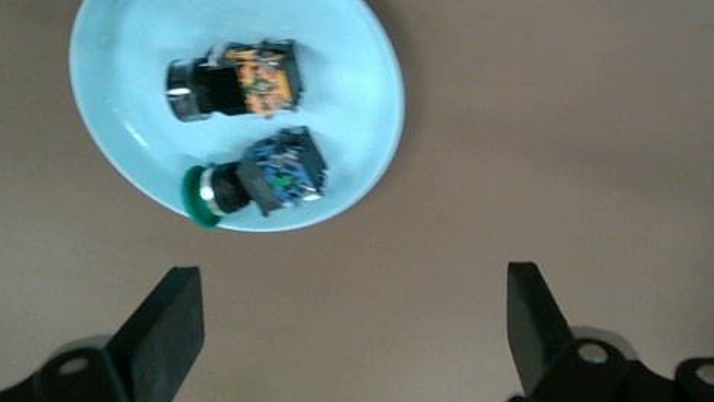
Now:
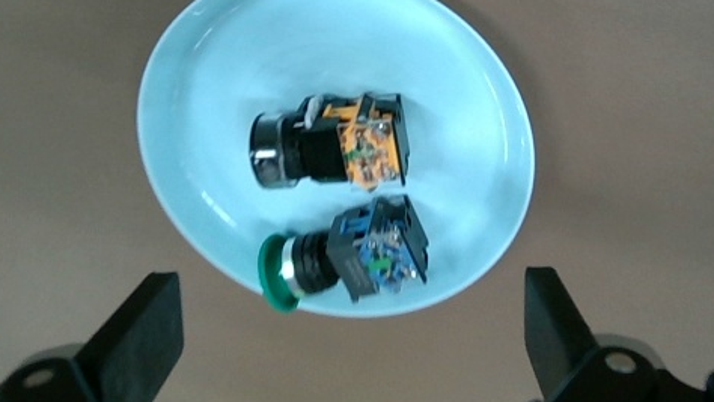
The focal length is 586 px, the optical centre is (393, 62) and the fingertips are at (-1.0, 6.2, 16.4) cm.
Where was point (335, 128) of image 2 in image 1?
[233, 66]
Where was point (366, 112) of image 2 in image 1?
[262, 53]
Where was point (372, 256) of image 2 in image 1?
[274, 175]
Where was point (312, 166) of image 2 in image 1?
[219, 100]
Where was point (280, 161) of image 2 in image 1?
[193, 98]
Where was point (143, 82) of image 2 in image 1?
[74, 33]
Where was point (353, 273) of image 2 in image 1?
[260, 190]
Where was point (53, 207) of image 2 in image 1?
[1, 154]
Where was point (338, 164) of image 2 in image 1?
[238, 96]
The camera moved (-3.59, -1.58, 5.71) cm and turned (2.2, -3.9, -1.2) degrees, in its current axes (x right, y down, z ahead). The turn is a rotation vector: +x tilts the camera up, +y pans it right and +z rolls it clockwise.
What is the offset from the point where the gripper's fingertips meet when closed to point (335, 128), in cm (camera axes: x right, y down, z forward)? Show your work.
Match in image 1: (233, 66)
Lens distortion: small
With the camera's turn undone = (233, 66) rotated by (-2.2, 3.9, 1.2) degrees = (275, 85)
Disparity in x = 275 - 335 = -60 px
Pixels from centre = 275 - 393 = -118 px
Depth = (focal length * move right - pixels from centre * move ahead) / disparity = (586 * (-3.59) - (-118) * 5.71) / (-60) = (-2103.74 - (-673.78)) / (-60) = -1429.96 / (-60) = 23.8 cm
Right of the camera = (x - centre x) * depth / focal length = (335 - 393) * 23.8 / 586 = -2.4 cm
Down from the camera = (y - centre y) * depth / focal length = (128 - 62) * 23.8 / 586 = 2.7 cm
Offset = (right, down, depth) - fingertips = (-2.4, 2.7, 23.8) - (-1.0, 6.2, 16.4) = (-1.4, -3.5, 7.4) cm
Is that point where the fingertips would close? no
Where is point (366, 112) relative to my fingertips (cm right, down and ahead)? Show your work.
Match in image 1: (262, 53)
Lens distortion: small
With the camera's turn undone = (262, 53) rotated by (-2.2, 3.9, 1.2) degrees = (303, 73)
Disparity in x = 303 - 366 = -63 px
Pixels from centre = 303 - 393 = -90 px
Depth = (focal length * move right - pixels from centre * move ahead) / disparity = (586 * (-3.59) - (-90) * 5.71) / (-63) = (-2103.74 - (-513.9)) / (-63) = -1589.84 / (-63) = 25.2 cm
Right of the camera = (x - centre x) * depth / focal length = (366 - 393) * 25.2 / 586 = -1.2 cm
Down from the camera = (y - centre y) * depth / focal length = (112 - 62) * 25.2 / 586 = 2.2 cm
Offset = (right, down, depth) - fingertips = (-1.2, 2.2, 25.2) - (-1.0, 6.2, 16.4) = (-0.2, -4.0, 8.8) cm
Is that point where the fingertips would close? no
